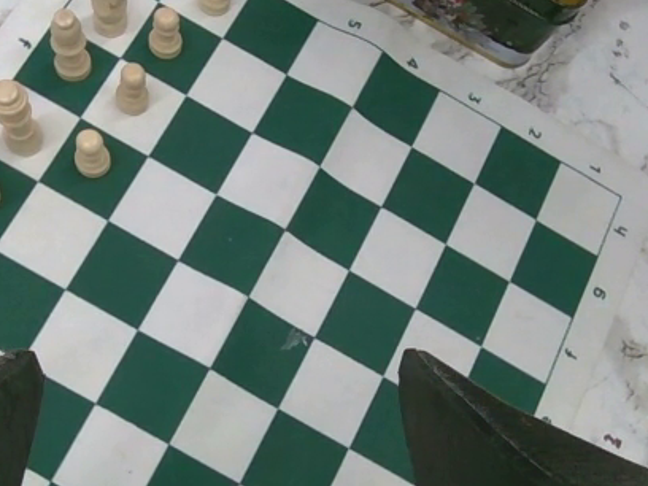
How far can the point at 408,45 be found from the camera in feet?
1.224

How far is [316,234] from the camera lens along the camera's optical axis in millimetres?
333

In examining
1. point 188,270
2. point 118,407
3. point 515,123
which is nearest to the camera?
point 118,407

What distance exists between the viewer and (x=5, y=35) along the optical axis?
32.0 centimetres

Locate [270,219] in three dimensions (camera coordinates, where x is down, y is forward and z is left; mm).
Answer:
(-11, 329, 26)

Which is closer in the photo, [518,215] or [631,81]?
[518,215]

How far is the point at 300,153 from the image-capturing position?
341 mm

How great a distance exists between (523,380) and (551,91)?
159 millimetres

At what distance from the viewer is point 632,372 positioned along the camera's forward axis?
358 millimetres

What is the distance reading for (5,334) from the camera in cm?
28.5

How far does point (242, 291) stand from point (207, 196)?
4.9cm

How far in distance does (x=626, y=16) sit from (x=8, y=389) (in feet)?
1.330

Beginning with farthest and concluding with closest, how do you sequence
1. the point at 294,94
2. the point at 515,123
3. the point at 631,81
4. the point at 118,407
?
the point at 631,81 > the point at 515,123 > the point at 294,94 > the point at 118,407

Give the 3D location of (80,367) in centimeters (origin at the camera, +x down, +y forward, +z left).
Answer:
(5.5, 28.9, 10.7)

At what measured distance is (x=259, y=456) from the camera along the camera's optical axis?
0.981ft

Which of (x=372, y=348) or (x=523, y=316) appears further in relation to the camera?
(x=523, y=316)

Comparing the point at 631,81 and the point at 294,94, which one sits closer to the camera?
the point at 294,94

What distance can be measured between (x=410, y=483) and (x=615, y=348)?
129 mm

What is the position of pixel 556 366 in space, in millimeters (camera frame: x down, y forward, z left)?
(61, 347, -113)

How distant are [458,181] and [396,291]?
0.068 m

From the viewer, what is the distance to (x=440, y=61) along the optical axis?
0.376 meters

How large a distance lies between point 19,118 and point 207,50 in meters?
0.106

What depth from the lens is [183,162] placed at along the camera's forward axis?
1.069 feet
